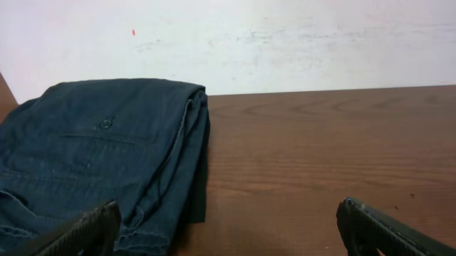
(1) In the direction the gripper is pointing, how far off is the dark fabric at column 103, row 141?
Solution: 161 millimeters.
(2) Please report the left/right offset of the dark fabric at column 103, row 141 from the gripper.
Solution: 147 millimeters to the left.
